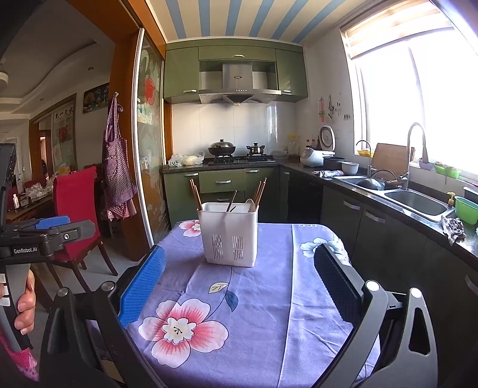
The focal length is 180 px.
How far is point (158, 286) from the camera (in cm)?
37.5
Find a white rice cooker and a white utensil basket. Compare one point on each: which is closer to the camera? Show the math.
White rice cooker: at (312, 158), depth ~ 152.7 cm
White utensil basket: at (229, 235), depth ~ 42.9 cm
Comparison: 42.9 < 152.7
Closer to the camera: white utensil basket
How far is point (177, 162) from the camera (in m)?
2.038
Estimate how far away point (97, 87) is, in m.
1.811
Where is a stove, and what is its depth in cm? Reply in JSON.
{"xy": [263, 158], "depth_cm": 215.7}
